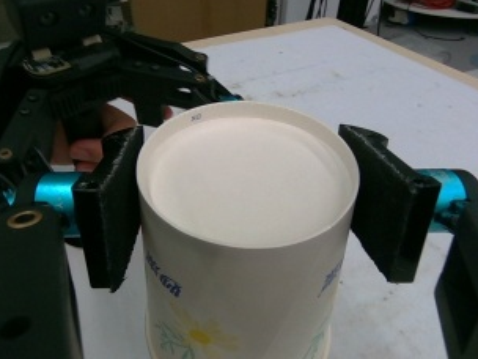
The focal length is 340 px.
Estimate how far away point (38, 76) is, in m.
0.160
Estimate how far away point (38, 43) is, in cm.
15.8
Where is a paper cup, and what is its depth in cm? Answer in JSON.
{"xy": [247, 169], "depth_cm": 8.9}
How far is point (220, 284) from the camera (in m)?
0.076
